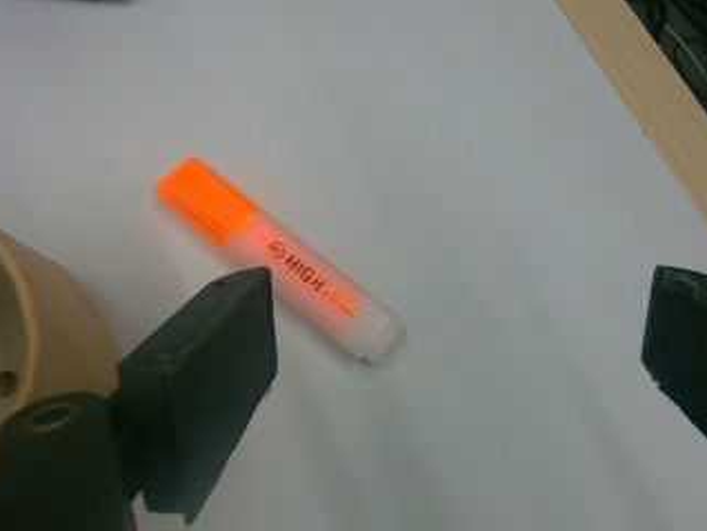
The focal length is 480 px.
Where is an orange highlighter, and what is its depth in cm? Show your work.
Position in the image: (316, 287)
Endpoints: (173, 172), (391, 348)
Apparent size = sqrt((391 - 173)**2 + (348 - 172)**2) = 280 px
Physical size ~ 12.0 cm
Depth = focal length * physical size / apparent size = 480 * 12.0 / 280 = 20.6 cm
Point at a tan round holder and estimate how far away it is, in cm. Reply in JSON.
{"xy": [32, 349], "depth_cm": 11.3}
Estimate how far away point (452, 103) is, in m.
0.275
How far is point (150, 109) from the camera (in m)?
0.225
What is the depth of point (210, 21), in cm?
25.2
